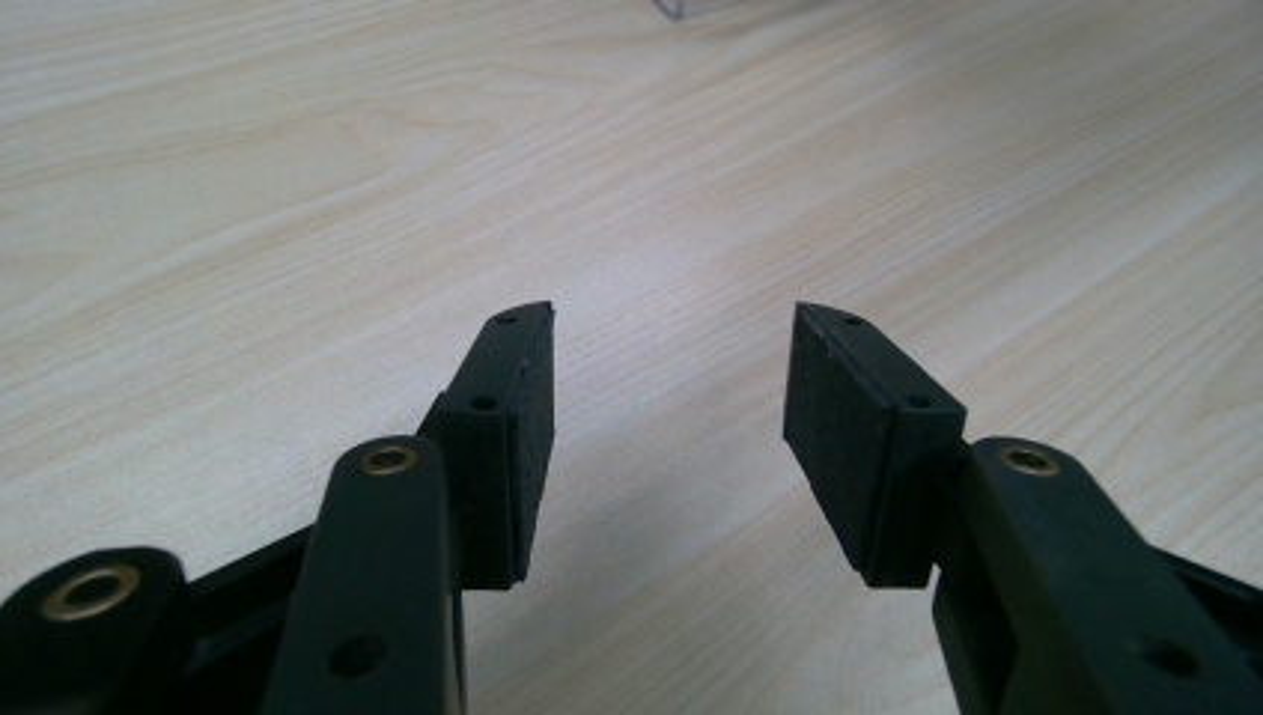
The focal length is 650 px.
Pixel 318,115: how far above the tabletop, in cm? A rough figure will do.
0 centimetres.
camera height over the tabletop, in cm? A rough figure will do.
13 centimetres.
